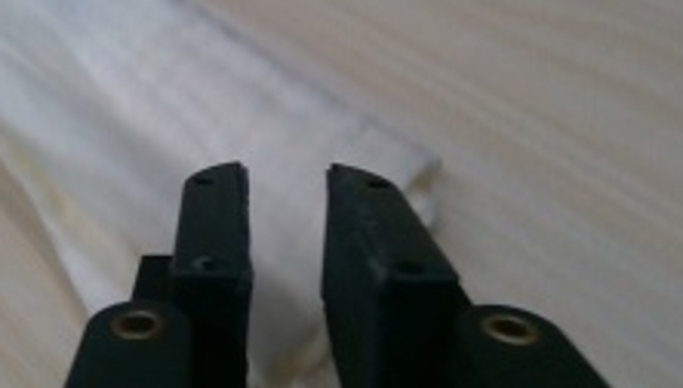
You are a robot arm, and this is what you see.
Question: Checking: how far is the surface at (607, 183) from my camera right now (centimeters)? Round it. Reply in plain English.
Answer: I'd estimate 17 cm.

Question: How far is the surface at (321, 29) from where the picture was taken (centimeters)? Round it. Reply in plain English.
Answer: About 19 cm.

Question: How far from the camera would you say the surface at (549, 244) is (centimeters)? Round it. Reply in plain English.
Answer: Somewhere near 16 cm.

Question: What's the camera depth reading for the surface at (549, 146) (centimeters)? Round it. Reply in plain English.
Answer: Estimated at 18 cm.

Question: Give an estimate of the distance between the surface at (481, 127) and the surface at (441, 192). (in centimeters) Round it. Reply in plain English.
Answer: Approximately 2 cm.

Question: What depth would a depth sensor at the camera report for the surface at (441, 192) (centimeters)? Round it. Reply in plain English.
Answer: It's 17 cm away.

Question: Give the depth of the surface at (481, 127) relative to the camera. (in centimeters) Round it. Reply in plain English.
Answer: It's roughly 18 cm from the lens.

